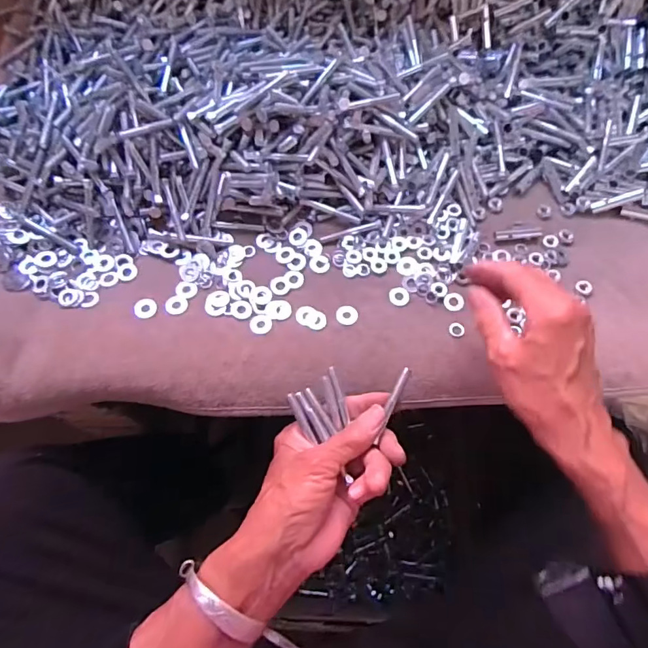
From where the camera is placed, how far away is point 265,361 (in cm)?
38.0

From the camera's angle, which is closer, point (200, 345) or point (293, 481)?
point (293, 481)

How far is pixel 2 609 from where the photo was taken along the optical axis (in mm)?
355

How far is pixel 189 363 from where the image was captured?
38.1 centimetres

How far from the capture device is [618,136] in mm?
424

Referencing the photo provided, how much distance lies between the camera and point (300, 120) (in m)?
0.389

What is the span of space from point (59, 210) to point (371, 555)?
0.540 metres

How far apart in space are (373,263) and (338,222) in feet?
0.166

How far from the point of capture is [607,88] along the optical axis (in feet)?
1.442

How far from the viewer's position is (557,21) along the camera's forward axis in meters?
0.443

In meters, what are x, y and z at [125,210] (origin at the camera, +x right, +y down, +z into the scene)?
(-0.172, -0.099, 0.415)

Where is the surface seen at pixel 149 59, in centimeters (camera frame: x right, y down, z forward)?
(-15.8, -24.1, 42.9)

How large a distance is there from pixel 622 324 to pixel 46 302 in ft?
1.590

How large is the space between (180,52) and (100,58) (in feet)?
0.226

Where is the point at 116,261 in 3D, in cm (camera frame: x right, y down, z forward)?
(-17.9, -5.4, 41.4)

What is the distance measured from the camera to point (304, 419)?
0.329 metres

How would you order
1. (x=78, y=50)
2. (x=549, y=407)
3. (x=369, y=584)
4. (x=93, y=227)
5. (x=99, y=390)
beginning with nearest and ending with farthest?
1. (x=549, y=407)
2. (x=99, y=390)
3. (x=93, y=227)
4. (x=78, y=50)
5. (x=369, y=584)

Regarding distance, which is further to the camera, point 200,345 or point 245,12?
point 245,12

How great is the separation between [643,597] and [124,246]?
443 millimetres

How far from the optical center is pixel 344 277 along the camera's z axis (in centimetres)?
40.7

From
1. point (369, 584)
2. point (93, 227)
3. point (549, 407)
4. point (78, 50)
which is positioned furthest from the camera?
point (369, 584)

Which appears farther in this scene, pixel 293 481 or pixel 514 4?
pixel 514 4

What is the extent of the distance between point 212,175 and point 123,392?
0.643ft
